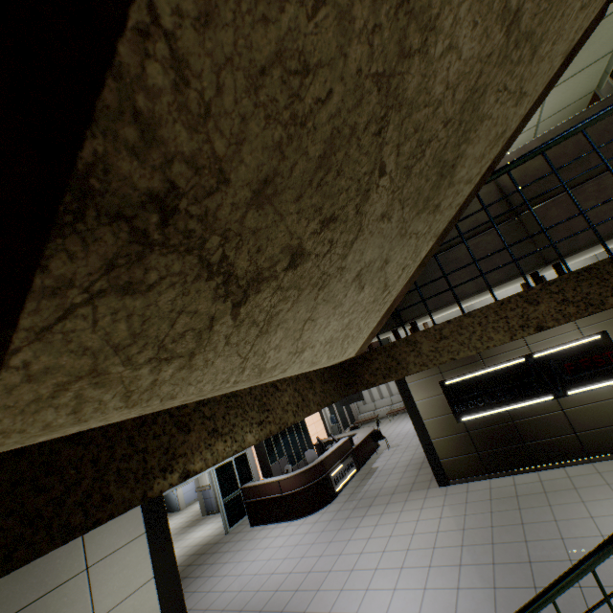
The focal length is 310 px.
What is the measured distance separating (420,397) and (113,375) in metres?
8.45

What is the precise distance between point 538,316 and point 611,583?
167 inches

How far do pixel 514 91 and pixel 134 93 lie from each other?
2060 millimetres

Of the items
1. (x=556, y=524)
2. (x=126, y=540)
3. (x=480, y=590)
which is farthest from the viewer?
(x=556, y=524)

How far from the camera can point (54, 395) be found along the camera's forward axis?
73 centimetres

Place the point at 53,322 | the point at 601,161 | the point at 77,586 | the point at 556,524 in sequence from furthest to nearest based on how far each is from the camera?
the point at 556,524 > the point at 77,586 > the point at 601,161 > the point at 53,322

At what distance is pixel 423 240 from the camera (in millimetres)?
2121

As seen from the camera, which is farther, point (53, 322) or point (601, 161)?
point (601, 161)

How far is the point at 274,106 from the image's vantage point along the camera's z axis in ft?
2.30

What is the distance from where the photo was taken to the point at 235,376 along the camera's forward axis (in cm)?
132

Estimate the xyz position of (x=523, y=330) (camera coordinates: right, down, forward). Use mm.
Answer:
(1508, 170, 2131)

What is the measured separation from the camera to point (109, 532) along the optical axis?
3.49 m

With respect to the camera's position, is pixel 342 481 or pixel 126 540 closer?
pixel 126 540

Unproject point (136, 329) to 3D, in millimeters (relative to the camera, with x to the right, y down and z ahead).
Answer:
(-440, 61, 792)

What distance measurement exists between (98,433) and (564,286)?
268 cm

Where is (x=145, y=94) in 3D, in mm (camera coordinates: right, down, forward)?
(-272, -357, 516)

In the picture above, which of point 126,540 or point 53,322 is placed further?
point 126,540

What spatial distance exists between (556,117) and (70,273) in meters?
8.94

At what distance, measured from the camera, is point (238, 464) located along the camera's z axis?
11391 millimetres

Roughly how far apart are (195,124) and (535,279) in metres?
2.74

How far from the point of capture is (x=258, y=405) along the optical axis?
177 centimetres

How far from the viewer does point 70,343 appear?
0.68 metres

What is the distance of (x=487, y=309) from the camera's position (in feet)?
7.37
